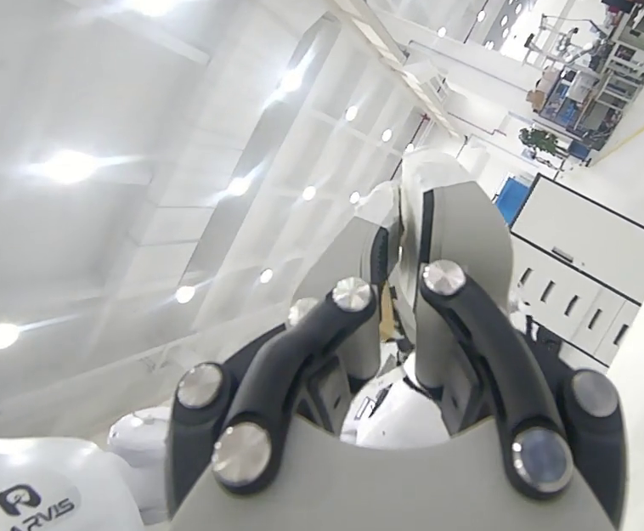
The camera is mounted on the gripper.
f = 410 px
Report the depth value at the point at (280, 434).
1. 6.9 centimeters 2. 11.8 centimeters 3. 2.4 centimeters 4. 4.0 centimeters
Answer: 1.
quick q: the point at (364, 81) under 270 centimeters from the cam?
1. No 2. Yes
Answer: 1.
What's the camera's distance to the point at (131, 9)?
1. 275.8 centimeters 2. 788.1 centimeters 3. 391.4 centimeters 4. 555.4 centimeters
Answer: 1.
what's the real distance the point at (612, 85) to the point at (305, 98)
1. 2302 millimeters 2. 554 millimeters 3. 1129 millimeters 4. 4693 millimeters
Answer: 4.
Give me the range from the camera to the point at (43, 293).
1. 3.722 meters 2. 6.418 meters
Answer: 1.
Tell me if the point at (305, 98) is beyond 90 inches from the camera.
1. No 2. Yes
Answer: 2.
